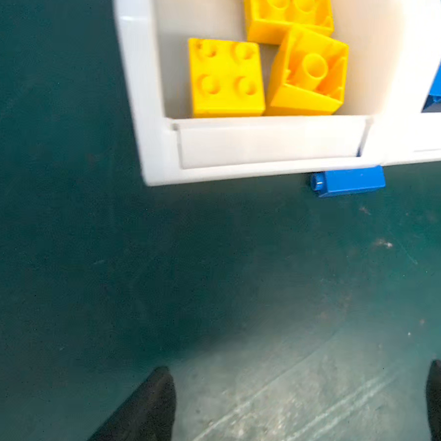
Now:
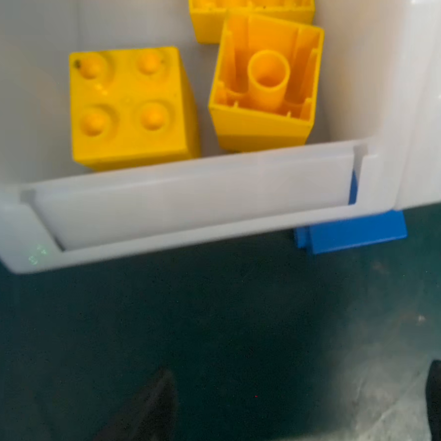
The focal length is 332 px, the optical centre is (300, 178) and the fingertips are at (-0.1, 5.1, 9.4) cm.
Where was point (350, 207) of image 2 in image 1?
[357, 159]
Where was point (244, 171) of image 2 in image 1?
[300, 127]
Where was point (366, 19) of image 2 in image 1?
[377, 45]
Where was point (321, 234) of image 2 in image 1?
[333, 179]
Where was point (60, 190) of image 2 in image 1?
[192, 127]
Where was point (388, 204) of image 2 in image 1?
[379, 160]
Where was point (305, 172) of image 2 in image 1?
[334, 133]
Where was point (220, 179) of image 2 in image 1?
[287, 130]
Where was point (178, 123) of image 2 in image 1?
[260, 92]
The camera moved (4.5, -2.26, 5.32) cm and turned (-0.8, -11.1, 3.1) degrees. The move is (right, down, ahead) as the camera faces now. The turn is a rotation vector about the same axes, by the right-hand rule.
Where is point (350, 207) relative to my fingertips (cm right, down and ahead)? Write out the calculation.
In image 1: (357, 159)
Lens distortion: small
Corrected for the turn = (357, 159) rotated by (0.8, 11.1, -3.1) degrees = (425, 148)
Shift in x = 425 - 350 = 75 px
Pixels from centre = 425 - 300 = 125 px
Depth = (focal length * move right - pixels from centre * move ahead) / shift = (332 * 4.5 - 125 * 5.32) / 75 = (1494 - 665) / 75 = 829 / 75 = 11.1 cm
Right of the camera = (x - centre x) * depth / focal length = (350 - 300) * 11.1 / 332 = 1.7 cm
Down from the camera = (y - centre y) * depth / focal length = (207 - 178) * 11.1 / 332 = 1.0 cm
From the fingertips = (right, down, depth) - fingertips = (1.7, 1.0, 11.1) - (-0.1, 5.1, 9.4) = (1.8, -4.1, 1.7) cm
If I closed now, would that point be between the fingertips? no
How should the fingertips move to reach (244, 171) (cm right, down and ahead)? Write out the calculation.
In image 1: (300, 127)
Lens distortion: small
Corrected for the turn = (300, 127) rotated by (0.8, 11.1, -3.1) degrees = (362, 120)
Shift in x = 362 - 244 = 118 px
Pixels from centre = 362 - 300 = 62 px
Depth = (focal length * move right - pixels from centre * move ahead) / shift = (332 * 4.5 - 62 * 5.32) / 118 = (1494 - 329.84) / 118 = 1164.16 / 118 = 9.9 cm
Right of the camera = (x - centre x) * depth / focal length = (244 - 300) * 9.9 / 332 = -1.7 cm
Down from the camera = (y - centre y) * depth / focal length = (171 - 178) * 9.9 / 332 = -0.2 cm
From the fingertips = (right, down, depth) - fingertips = (-1.7, -0.2, 9.9) - (-0.1, 5.1, 9.4) = (-1.6, -5.3, 0.5) cm
If I closed now, would that point be between the fingertips? no
